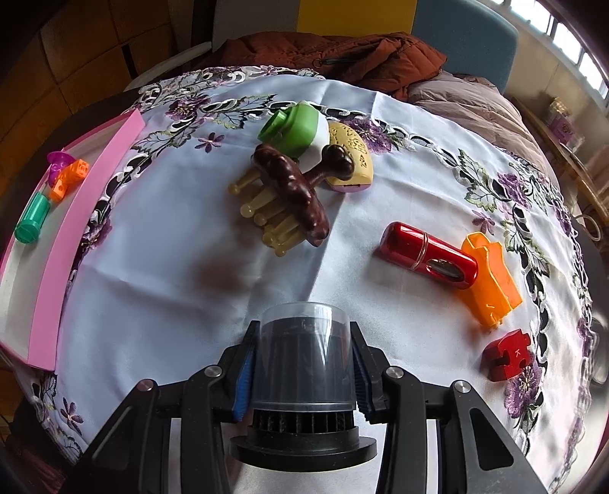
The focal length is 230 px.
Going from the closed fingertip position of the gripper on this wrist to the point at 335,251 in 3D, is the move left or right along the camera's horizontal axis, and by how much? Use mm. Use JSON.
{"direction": "right", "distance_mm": 19}

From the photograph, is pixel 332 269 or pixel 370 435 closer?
pixel 370 435

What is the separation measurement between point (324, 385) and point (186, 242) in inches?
4.82

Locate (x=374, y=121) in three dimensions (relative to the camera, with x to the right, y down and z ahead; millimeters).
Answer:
(77, -156, 210)

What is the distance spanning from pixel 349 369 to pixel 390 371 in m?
0.016

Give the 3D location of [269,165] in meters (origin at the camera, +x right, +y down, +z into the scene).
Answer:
(-0.015, -0.045, 0.098)

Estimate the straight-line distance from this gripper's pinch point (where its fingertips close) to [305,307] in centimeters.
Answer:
4.5

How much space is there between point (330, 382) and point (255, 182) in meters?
0.093

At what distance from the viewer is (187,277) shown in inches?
5.18

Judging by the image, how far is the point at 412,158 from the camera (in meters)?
0.192

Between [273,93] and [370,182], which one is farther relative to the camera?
[273,93]

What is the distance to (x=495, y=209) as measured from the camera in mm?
174

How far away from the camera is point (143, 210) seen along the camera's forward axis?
15.0 centimetres

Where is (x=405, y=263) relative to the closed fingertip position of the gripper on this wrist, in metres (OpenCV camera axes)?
(0.062, -0.038, 0.005)

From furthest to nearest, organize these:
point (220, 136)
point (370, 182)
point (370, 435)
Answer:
point (220, 136) > point (370, 182) > point (370, 435)

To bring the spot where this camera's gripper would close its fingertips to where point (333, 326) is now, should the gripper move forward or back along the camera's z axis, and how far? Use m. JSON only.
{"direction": "back", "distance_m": 0.043}

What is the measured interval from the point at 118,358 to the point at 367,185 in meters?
0.208

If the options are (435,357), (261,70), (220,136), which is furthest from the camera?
(261,70)

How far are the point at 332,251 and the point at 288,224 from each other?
0.045m

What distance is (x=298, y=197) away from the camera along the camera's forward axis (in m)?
0.098

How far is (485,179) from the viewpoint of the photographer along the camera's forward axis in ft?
0.629

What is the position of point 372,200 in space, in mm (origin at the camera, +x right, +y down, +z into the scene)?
(52, -49, 164)

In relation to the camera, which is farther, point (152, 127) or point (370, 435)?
point (152, 127)

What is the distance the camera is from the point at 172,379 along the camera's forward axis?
10.5 centimetres

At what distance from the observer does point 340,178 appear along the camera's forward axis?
0.412 ft

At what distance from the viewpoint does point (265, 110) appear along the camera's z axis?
0.209 m

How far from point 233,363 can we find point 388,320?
0.296ft
